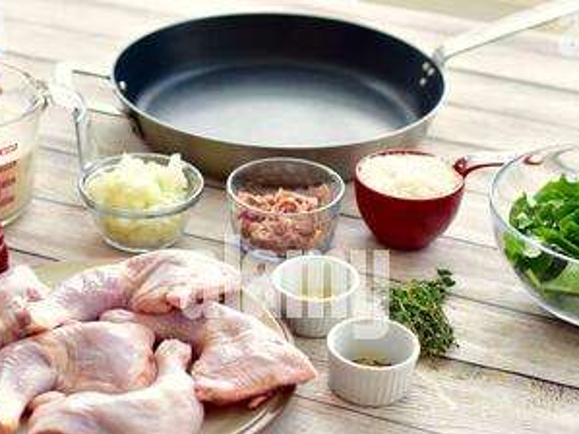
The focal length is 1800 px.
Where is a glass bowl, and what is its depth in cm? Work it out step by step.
Position in the image: (140, 221)
Endpoints: (86, 204), (188, 212)
Span in the image = sqrt((188 - 86)^2 + (212 - 204)^2) = 102 px
True span ≈ 8.4 cm
Depth = focal length * true span / span in the image = 1800 * 8.4 / 102 = 148.2 cm
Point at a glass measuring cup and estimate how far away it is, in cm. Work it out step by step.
Position in the image: (8, 134)
Endpoints: (2, 221), (14, 66)
Span in the image = sqrt((14 - 2)^2 + (221 - 66)^2) = 155 px
True span ≈ 12.9 cm
Depth = focal length * true span / span in the image = 1800 * 12.9 / 155 = 149.8 cm
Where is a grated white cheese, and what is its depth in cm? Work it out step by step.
Position in the image: (409, 175)
Endpoints: (359, 171), (461, 181)
Span in the image = sqrt((461 - 359)^2 + (181 - 171)^2) = 102 px
True span ≈ 8.6 cm
Depth = focal length * true span / span in the image = 1800 * 8.6 / 102 = 151.8 cm
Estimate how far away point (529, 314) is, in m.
1.436
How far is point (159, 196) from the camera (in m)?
1.469
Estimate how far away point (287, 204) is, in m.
1.475
